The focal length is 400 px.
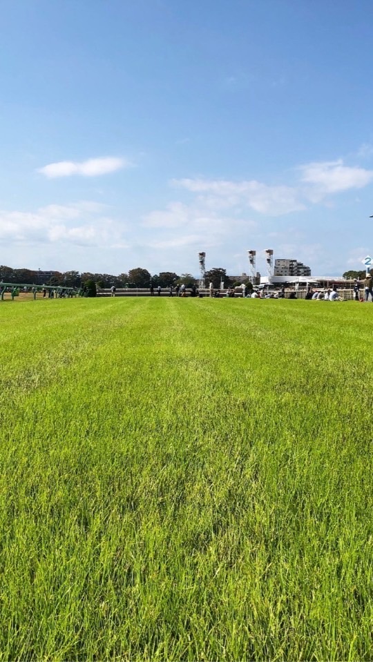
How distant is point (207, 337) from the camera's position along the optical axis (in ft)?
28.1

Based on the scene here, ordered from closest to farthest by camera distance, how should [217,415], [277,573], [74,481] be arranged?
[277,573] < [74,481] < [217,415]

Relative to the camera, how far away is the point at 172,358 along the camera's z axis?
616 cm

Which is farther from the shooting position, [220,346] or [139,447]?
[220,346]

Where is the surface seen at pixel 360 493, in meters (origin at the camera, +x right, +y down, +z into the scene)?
(0.92, 0.86, 2.10)

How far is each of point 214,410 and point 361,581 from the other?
211 cm

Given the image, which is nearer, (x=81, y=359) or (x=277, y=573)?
(x=277, y=573)

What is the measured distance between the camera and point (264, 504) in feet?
6.61

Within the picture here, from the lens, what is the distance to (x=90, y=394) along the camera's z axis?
4031 mm

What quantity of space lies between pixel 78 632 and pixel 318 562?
3.01 ft

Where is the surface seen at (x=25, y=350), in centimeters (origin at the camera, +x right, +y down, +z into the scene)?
(-281, 34, 690)

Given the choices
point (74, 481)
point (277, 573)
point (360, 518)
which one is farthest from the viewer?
point (74, 481)

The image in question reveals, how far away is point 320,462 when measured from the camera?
97.3 inches

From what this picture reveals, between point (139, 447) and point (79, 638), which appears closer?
point (79, 638)

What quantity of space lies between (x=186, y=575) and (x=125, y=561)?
0.85 feet

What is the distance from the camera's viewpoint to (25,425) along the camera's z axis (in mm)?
3143

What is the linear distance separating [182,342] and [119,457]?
5.39 meters

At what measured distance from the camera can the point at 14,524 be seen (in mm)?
1816

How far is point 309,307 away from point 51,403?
20099mm

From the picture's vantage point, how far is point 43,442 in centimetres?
282

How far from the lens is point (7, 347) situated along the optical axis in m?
7.21

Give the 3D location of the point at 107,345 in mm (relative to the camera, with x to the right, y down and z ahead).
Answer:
(-1485, 272, 7449)

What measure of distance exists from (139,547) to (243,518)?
0.52 metres
